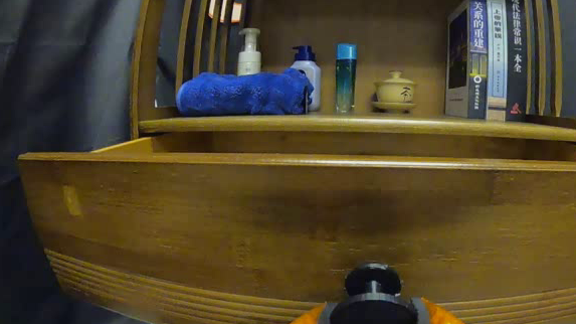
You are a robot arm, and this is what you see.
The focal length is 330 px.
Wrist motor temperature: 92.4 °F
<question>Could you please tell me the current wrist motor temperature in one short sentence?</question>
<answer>The wrist motor temperature is 92.4 °F.</answer>
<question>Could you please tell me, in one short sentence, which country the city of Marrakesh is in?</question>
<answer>Marrakesh is in Morocco.</answer>
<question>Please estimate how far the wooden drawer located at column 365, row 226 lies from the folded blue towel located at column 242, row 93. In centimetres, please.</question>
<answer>Going straight from the wooden drawer located at column 365, row 226 to the folded blue towel located at column 242, row 93 covers 30.6 centimetres.</answer>
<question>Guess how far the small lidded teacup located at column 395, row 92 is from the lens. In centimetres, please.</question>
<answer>The small lidded teacup located at column 395, row 92 appears at a camera distance of 56.7 centimetres.</answer>
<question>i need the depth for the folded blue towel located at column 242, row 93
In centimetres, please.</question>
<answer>In this image, the depth of the folded blue towel located at column 242, row 93 is roughly 41.0 centimetres.</answer>
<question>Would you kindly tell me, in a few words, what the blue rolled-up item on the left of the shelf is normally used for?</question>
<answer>Drying hands or body</answer>
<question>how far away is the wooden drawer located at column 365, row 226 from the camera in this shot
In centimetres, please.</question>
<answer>The picture puts the wooden drawer located at column 365, row 226 at a depth of 15.3 centimetres.</answer>
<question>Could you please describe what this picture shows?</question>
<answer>A wooden cabinet with a drawer pulled open sits below a shelf holding various household items.</answer>
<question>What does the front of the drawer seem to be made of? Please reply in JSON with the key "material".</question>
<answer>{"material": "wood"}</answer>
